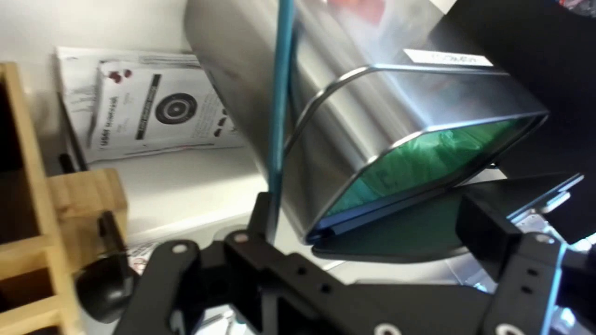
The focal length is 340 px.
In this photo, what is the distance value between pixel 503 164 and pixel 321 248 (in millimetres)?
356

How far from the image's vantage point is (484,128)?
1.098 ft

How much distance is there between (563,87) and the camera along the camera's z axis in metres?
0.386

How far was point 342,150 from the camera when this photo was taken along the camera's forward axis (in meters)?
0.184

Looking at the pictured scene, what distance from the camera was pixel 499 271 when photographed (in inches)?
5.05

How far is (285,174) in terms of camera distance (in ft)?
0.729

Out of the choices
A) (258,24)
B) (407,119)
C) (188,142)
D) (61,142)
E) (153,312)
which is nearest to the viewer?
(153,312)

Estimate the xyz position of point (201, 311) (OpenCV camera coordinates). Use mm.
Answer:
(-33, 48, 114)

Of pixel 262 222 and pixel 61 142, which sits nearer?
pixel 262 222

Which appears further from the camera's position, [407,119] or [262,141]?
[262,141]

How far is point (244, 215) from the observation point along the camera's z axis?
14.80 inches

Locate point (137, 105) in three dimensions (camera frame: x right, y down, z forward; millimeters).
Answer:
(-148, -57, 308)

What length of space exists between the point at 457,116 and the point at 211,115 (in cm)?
24.4

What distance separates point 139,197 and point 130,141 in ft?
0.184

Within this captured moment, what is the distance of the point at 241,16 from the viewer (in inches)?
8.93

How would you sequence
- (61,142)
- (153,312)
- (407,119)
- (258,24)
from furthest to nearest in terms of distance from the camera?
(61,142) > (258,24) > (407,119) > (153,312)

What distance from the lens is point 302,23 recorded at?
208 mm

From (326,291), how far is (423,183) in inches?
10.93

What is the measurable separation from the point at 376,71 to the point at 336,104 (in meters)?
0.034

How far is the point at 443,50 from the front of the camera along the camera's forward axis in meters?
0.265

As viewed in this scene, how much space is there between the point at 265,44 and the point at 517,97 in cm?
20.4

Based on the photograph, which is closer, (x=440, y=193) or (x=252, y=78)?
(x=252, y=78)

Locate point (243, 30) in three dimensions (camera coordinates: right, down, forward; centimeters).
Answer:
(-3.8, -9.2, 22.8)
